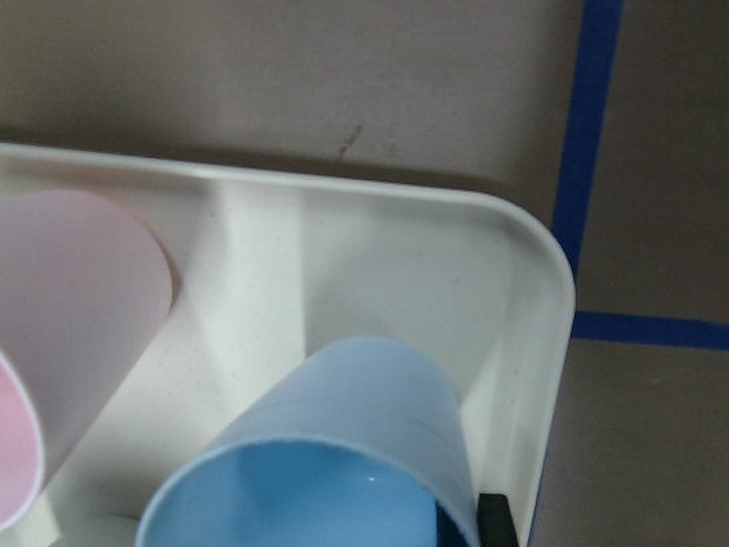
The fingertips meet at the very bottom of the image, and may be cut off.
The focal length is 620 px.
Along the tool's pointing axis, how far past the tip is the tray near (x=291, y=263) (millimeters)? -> 46
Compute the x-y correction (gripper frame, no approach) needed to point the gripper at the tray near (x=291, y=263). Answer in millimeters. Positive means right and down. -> -57, -66
